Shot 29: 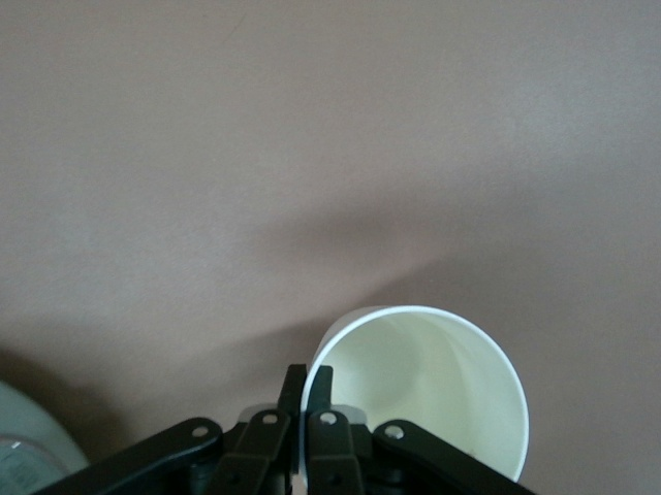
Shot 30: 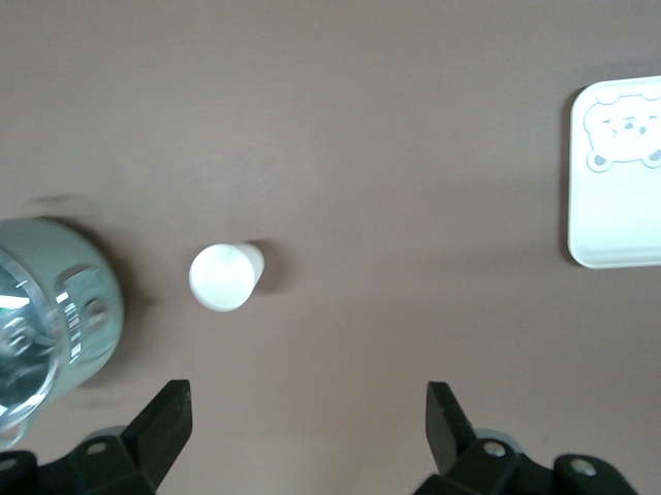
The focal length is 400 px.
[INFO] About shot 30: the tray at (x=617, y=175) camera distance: 48.3 centimetres.
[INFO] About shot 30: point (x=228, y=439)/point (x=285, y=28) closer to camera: Point (x=285, y=28).
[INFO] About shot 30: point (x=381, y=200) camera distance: 51.8 centimetres.
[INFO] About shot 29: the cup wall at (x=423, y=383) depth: 20.6 centimetres.
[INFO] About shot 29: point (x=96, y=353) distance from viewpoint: 24.1 centimetres.
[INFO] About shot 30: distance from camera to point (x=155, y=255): 56.2 centimetres.
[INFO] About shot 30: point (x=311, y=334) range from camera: 56.0 centimetres.
